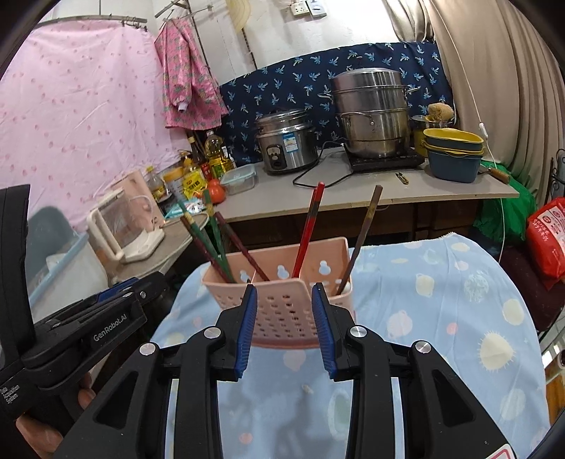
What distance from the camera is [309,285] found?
299mm

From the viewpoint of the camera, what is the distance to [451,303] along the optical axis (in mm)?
258

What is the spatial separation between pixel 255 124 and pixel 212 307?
73.9 cm

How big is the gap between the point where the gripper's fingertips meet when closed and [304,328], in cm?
17.1

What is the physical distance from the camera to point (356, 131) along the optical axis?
2.150 ft

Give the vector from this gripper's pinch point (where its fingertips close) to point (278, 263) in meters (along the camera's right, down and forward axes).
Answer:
(-0.008, -0.001, 0.168)

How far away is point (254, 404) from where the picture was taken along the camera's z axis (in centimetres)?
23.7

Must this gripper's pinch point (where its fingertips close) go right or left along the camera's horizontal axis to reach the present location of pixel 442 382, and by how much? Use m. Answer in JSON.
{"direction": "right", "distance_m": 0.051}

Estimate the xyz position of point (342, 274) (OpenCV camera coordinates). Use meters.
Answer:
(0.079, 0.050, 0.286)

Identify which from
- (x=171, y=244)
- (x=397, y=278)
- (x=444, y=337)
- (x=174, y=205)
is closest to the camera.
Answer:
(x=444, y=337)

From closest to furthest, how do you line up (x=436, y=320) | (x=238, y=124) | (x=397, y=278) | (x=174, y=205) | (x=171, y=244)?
1. (x=436, y=320)
2. (x=397, y=278)
3. (x=171, y=244)
4. (x=174, y=205)
5. (x=238, y=124)

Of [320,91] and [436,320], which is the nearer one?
[436,320]

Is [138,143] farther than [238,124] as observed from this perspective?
No

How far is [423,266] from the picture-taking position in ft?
1.075

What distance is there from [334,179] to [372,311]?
529 millimetres

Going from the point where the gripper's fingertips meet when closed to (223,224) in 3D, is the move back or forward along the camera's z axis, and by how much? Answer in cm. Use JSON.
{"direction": "forward", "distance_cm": 15.8}

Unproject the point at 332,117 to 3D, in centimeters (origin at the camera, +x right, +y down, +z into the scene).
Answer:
(24.2, -60.1, 95.9)

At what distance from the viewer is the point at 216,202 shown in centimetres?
82.0

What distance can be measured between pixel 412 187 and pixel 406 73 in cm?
66.2

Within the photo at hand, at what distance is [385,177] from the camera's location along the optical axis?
2.141 ft

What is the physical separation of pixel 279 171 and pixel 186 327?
70.5 cm

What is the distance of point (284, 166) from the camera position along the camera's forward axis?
0.855 m

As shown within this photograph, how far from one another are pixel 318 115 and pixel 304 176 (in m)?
0.409

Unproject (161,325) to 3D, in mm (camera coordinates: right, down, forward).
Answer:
(-272, 195, 402)

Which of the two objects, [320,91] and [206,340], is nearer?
[206,340]

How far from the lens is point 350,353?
68 mm

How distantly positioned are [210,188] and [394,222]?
27.36 inches
